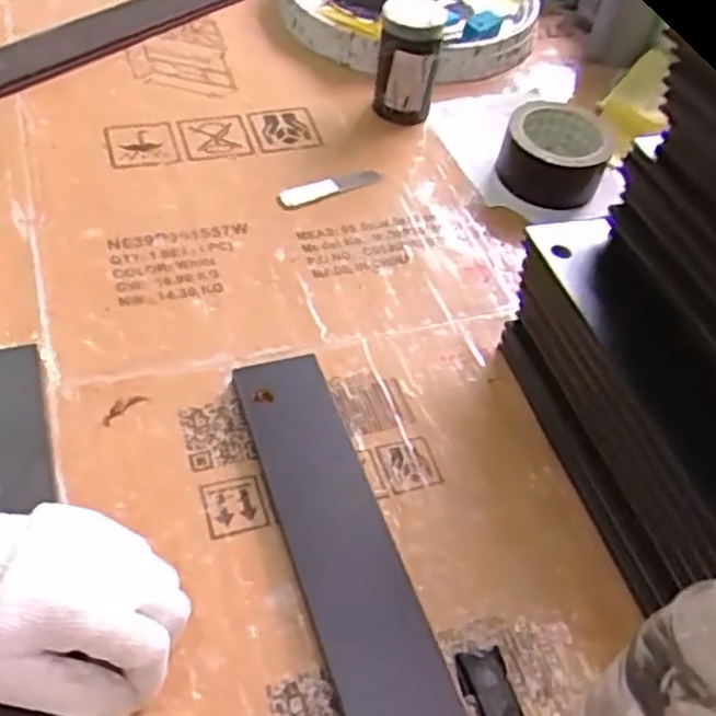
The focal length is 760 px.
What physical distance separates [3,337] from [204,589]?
241mm

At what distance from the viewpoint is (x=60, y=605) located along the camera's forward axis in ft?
1.170

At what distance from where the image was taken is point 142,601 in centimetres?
37.7

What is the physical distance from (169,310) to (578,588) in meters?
0.341

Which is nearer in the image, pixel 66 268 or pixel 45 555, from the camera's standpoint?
pixel 45 555

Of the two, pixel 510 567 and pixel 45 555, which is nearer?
pixel 45 555

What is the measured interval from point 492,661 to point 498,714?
0.092 feet

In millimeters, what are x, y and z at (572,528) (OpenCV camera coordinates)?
(134, 106, 473)

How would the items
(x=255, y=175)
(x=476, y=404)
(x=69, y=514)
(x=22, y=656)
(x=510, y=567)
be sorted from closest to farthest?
1. (x=22, y=656)
2. (x=69, y=514)
3. (x=510, y=567)
4. (x=476, y=404)
5. (x=255, y=175)

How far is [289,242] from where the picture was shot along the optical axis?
24.05 inches

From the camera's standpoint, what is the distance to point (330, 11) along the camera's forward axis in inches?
29.97

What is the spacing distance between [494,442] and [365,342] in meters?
0.120

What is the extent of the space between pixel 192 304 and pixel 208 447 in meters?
0.127

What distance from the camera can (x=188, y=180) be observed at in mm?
664

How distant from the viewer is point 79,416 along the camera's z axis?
49.7cm

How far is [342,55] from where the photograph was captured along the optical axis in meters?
0.745

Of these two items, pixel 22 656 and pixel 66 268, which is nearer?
pixel 22 656

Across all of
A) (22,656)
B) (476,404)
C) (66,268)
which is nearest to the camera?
(22,656)

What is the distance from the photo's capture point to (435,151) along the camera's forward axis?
685mm

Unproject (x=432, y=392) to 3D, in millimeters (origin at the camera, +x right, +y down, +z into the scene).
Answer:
(53, 24, 537)

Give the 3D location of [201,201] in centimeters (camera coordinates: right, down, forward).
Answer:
(-13.3, -13.3, 64.6)

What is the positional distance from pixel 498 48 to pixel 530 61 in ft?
0.165

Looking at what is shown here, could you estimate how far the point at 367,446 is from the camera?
501mm
